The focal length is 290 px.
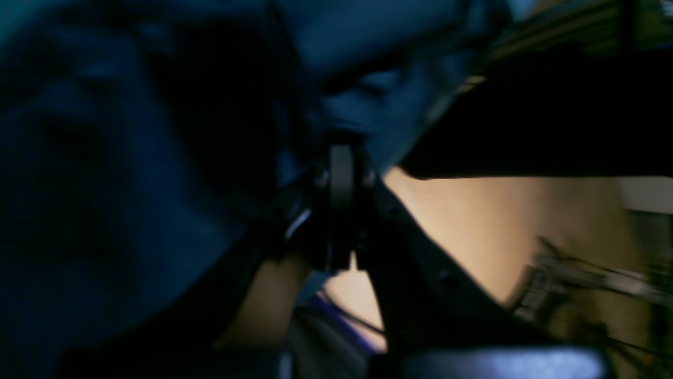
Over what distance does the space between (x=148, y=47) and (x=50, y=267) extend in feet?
0.336

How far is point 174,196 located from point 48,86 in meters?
0.063

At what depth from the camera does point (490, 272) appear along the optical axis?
4.591ft

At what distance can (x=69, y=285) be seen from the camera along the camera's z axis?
0.120m

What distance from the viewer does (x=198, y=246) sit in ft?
0.465

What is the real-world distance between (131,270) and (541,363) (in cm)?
15.4

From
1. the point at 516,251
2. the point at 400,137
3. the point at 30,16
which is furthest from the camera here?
the point at 516,251

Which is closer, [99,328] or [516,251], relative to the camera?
[99,328]

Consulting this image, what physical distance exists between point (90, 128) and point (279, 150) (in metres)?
0.081

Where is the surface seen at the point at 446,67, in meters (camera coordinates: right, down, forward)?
(0.078, -0.094, 0.214)

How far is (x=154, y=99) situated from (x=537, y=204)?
6.062 feet

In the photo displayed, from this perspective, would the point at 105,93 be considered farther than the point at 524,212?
No

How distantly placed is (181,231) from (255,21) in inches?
4.33

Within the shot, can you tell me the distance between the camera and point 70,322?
120mm

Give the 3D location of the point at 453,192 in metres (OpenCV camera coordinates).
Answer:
(0.487, 0.002, 1.249)

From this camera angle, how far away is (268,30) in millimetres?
143

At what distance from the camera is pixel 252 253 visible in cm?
6.8

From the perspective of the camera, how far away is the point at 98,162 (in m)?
0.121

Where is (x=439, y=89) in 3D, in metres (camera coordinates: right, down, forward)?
(0.073, -0.077, 0.214)

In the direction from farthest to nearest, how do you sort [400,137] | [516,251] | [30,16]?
[516,251] > [400,137] > [30,16]

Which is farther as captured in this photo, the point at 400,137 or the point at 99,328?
the point at 400,137

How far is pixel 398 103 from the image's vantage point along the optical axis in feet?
0.638

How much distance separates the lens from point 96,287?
124 millimetres
